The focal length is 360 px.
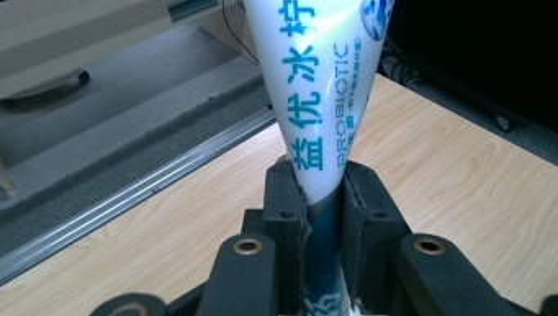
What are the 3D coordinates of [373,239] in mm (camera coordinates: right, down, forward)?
(21, 18, 77)

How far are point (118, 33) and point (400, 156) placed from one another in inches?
45.25

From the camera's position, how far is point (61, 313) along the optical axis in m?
0.363

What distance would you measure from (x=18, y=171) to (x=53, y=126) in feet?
0.817

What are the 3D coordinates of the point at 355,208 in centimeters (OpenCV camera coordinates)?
(1.8, 1.2, 8.2)

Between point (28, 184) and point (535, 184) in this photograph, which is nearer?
point (535, 184)

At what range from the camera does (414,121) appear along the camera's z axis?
1.725ft

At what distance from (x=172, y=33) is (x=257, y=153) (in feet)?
5.715

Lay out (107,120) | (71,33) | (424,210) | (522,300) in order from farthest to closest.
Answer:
(107,120) > (71,33) > (424,210) > (522,300)

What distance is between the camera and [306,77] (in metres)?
0.076

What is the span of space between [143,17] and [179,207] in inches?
42.14

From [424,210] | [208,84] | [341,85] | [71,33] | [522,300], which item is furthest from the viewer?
[208,84]

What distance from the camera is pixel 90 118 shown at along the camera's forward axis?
5.028 ft

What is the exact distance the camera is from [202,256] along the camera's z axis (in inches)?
15.67

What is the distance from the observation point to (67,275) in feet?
1.285

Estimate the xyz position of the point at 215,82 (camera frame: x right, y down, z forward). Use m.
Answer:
(-0.295, -0.348, 1.662)

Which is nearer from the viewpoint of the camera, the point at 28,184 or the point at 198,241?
the point at 198,241

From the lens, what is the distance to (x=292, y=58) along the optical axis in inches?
2.92

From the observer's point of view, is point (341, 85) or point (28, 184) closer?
point (341, 85)

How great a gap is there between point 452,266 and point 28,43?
1.348m

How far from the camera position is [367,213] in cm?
7.9

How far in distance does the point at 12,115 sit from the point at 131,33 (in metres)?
0.761

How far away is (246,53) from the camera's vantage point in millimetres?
1767
